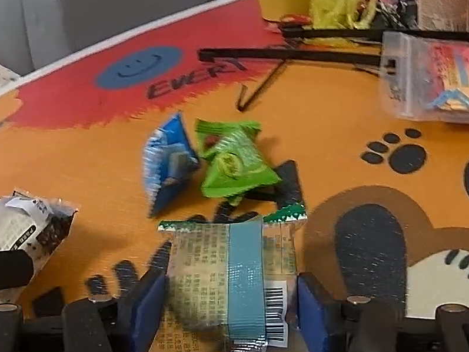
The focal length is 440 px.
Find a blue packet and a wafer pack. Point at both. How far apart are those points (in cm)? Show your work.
Blue packet: at (167, 162), depth ≈ 24.9 cm
Wafer pack: at (14, 229), depth ≈ 21.0 cm
Gap in the image plane ≈ 8.5 cm
Depth gap = 24.9 - 21.0 = 3.9 cm
Total distance = sqrt(gap in the image plane^2 + depth gap^2) = sqrt(8.5^2 + 3.9^2) = 9.4 cm
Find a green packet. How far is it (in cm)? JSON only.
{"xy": [234, 159], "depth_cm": 24.9}
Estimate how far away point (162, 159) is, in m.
0.250
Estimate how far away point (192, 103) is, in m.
0.360
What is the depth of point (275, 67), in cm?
37.9
